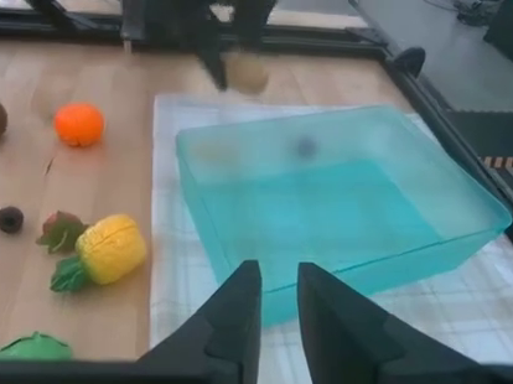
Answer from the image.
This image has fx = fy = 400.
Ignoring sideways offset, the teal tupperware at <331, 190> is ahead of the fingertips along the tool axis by 13.0 inches.
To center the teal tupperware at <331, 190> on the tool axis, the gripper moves 3.6 inches right and 2.8 inches down.
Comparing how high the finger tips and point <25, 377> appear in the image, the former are higher.
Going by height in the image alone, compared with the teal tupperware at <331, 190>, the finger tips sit lower.
